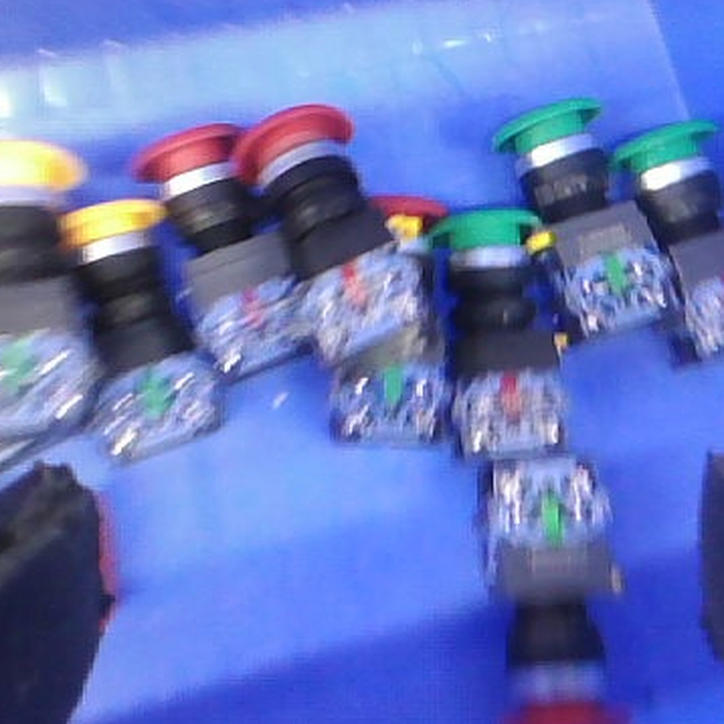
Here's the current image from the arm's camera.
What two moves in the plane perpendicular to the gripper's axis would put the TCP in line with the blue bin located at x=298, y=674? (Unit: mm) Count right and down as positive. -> [-26, 141]
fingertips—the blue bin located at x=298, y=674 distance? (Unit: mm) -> 207
